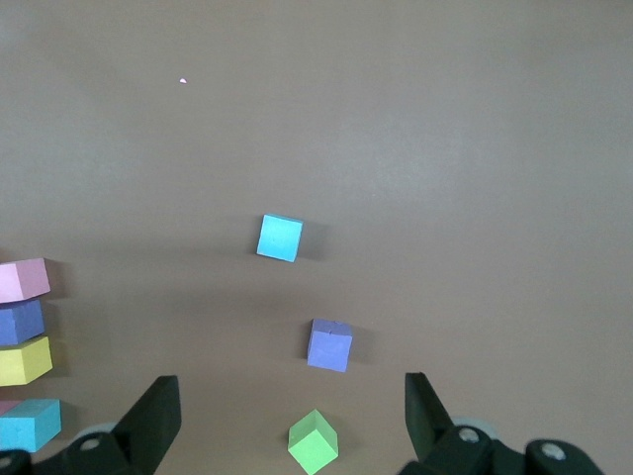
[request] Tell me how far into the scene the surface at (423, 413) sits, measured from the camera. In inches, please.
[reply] 4.8 inches.
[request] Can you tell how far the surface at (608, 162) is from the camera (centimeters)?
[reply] 60.9 centimeters.
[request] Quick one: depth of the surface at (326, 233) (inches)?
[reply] 24.9 inches.
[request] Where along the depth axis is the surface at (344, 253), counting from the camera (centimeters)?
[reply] 63.5 centimeters.
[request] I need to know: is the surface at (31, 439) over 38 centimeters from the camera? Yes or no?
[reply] Yes.
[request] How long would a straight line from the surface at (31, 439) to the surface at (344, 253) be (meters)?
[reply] 0.592 meters.
